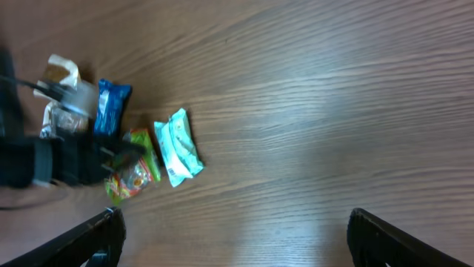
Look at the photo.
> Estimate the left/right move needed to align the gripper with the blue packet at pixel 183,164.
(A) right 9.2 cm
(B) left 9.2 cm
(B)
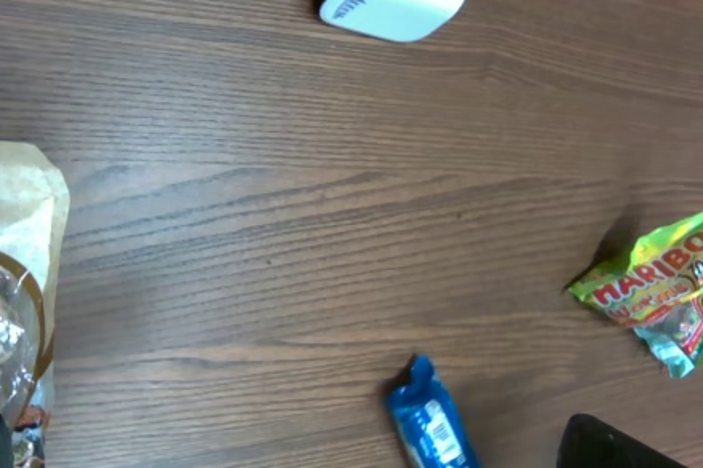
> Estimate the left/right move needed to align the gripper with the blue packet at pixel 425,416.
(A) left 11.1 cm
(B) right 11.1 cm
(B)
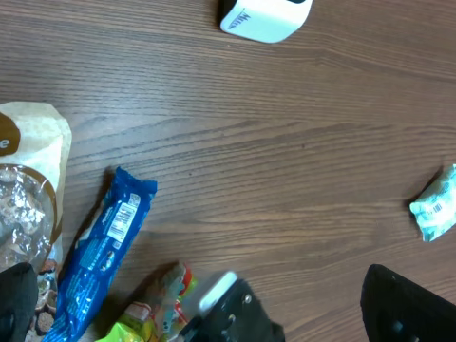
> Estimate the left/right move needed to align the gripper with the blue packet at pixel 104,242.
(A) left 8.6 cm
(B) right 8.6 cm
(A)
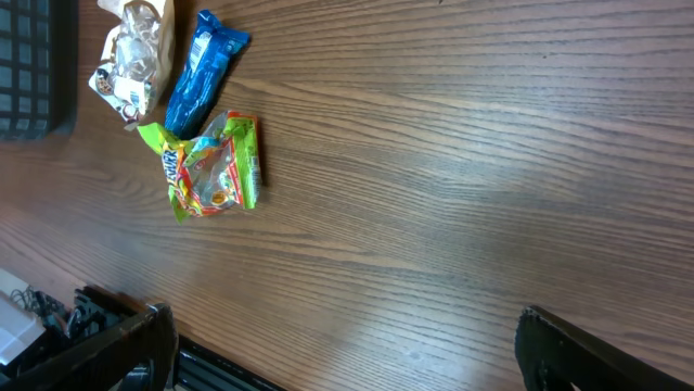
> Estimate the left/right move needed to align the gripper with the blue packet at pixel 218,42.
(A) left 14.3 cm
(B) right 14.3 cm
(A)
